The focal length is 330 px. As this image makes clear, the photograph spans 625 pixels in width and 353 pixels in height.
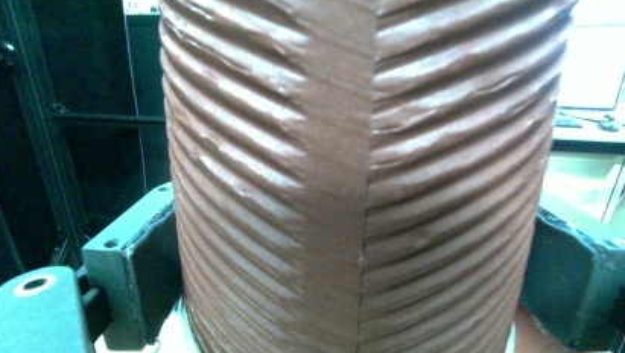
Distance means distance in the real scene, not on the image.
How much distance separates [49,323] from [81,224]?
4.967ft

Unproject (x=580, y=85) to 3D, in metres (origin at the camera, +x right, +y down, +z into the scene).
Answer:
(1.248, -0.422, 1.522)

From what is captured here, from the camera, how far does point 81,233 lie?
4.238ft

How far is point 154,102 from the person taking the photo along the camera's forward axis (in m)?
1.189

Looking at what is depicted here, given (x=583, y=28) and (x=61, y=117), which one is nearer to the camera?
(x=61, y=117)

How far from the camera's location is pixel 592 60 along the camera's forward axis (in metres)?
1.483

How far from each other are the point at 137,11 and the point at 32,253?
37.43 inches

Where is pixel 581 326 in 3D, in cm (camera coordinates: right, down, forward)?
(5.6, 3.1, 6.8)

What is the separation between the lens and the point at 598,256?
6.4cm

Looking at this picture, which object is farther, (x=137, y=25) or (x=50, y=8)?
(x=137, y=25)

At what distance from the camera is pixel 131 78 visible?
3.647ft

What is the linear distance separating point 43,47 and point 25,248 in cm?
69.2

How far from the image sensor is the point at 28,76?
3.368ft

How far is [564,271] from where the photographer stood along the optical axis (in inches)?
2.75

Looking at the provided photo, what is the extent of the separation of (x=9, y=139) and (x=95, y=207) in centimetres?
35.6

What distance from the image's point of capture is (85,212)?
1.301 m

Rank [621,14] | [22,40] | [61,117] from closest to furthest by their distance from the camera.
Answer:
[22,40] < [61,117] < [621,14]
